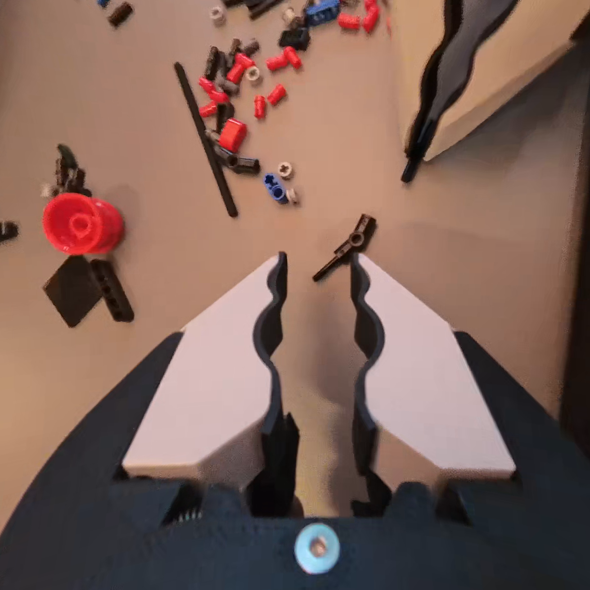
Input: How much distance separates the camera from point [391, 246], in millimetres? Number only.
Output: 165
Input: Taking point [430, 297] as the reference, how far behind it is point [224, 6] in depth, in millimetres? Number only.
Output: 46
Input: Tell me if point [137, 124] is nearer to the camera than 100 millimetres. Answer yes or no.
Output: No
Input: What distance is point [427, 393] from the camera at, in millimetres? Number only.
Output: 75
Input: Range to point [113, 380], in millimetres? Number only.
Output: 209
